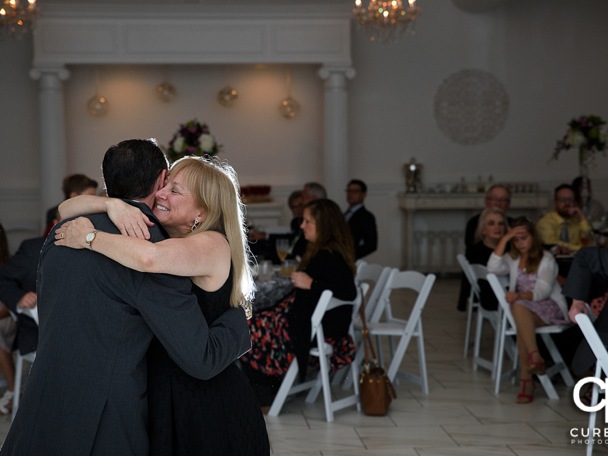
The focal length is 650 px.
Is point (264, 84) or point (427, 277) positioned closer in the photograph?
point (427, 277)

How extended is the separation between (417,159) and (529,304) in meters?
5.20

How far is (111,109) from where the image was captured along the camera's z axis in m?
8.93

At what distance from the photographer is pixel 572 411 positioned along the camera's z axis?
396cm

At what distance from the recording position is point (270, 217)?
8.31m

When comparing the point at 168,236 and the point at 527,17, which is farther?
the point at 527,17

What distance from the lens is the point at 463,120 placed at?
9330 mm

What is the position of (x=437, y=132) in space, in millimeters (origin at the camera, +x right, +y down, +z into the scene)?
(1914, -1364, 9335)

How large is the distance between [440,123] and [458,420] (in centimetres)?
615

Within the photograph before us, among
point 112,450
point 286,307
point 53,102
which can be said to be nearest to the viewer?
point 112,450

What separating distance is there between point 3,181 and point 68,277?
315 inches

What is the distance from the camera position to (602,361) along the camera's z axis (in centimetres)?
320

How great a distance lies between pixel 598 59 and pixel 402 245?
3.94 meters

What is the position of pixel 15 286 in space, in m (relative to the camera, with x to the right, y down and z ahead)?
(-1.75, 0.35, 3.98)

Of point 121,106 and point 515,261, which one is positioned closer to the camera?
point 515,261

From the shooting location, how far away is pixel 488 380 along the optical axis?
4643 mm

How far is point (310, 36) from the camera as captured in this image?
27.2ft

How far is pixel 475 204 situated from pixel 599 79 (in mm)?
2781

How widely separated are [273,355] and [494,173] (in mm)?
6321

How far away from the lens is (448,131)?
368 inches

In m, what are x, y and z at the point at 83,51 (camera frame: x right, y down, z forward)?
(-2.72, -2.17, 8.08)

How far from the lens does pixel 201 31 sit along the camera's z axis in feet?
26.8

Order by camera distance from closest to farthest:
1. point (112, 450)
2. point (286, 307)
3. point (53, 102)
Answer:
point (112, 450), point (286, 307), point (53, 102)
